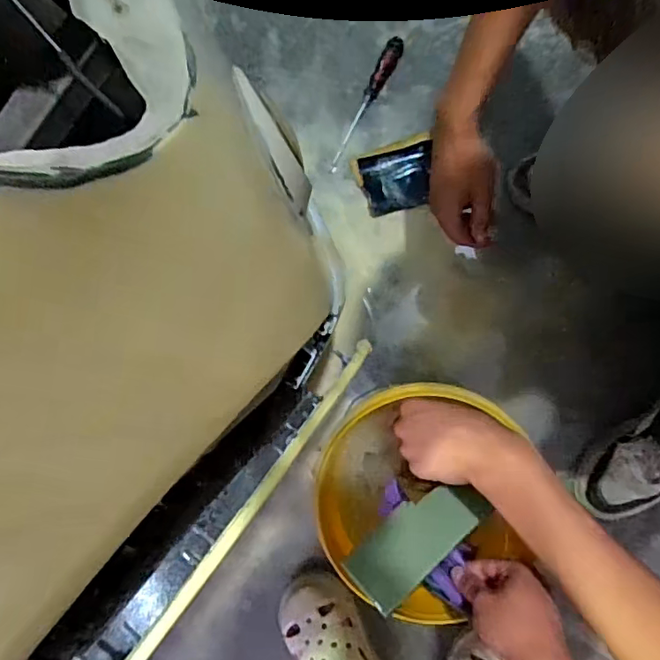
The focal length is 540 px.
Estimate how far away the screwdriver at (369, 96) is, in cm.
88.7
